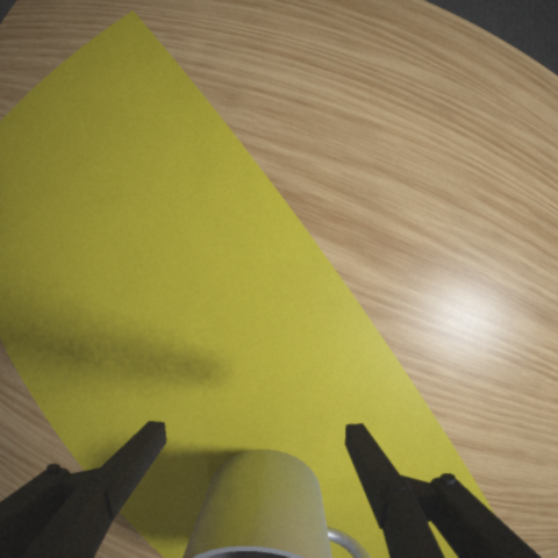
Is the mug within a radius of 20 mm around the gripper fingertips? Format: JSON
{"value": false}
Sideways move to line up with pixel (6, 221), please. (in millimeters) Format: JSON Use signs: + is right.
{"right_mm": -210}
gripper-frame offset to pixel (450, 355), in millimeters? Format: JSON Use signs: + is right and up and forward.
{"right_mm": 128, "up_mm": 12, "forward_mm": 87}
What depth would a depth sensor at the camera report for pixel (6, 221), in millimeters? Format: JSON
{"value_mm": 228}
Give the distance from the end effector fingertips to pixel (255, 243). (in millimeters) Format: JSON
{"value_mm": 125}
